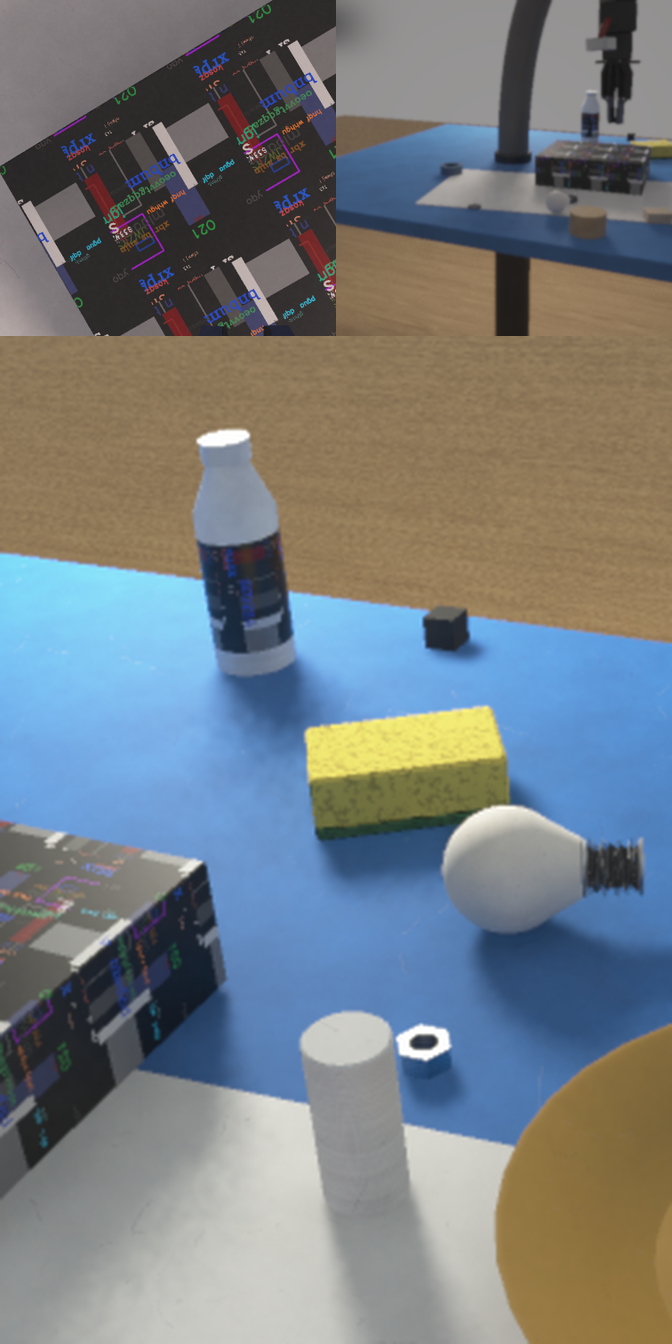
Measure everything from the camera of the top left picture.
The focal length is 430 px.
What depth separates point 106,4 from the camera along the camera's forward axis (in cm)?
26.4

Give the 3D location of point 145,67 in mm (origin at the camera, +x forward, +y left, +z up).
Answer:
(261, 13, 61)

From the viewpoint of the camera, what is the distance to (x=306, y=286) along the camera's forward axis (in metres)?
0.190

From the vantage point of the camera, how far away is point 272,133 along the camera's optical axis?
0.628 ft

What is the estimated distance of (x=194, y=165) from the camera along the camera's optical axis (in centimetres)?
19.7

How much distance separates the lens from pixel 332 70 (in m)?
0.187

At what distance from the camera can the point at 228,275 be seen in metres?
0.195

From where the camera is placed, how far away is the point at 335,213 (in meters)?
0.188

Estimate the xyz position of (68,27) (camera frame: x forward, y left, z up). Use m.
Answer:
(0.267, 0.060, 0.086)

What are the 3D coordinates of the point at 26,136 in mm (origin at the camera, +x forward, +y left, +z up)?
(272, 87, 20)

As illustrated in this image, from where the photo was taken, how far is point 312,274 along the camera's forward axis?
19.0 cm

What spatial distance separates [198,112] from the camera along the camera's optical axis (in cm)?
19.6
